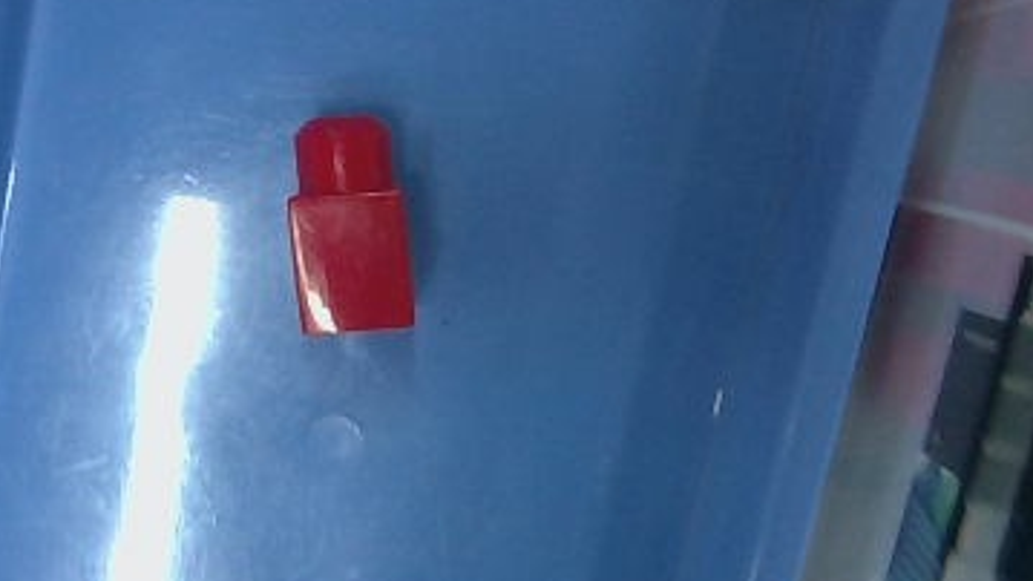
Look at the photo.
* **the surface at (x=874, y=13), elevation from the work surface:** 0.9 inches
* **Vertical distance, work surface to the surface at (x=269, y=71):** 0.0 inches
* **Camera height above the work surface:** 15.1 inches
